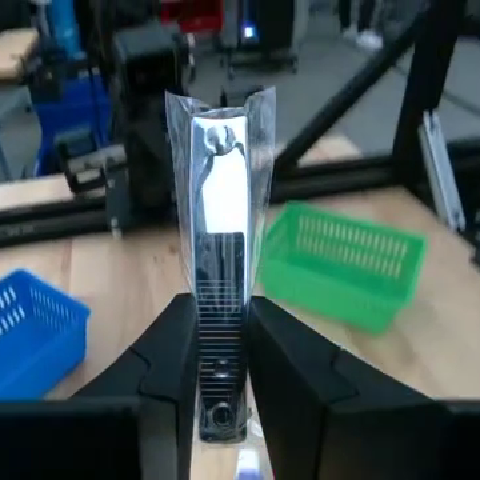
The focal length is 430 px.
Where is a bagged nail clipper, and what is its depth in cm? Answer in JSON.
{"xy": [223, 138], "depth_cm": 10.7}
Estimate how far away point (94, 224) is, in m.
0.58
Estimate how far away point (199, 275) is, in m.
0.10
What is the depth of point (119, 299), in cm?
47.9
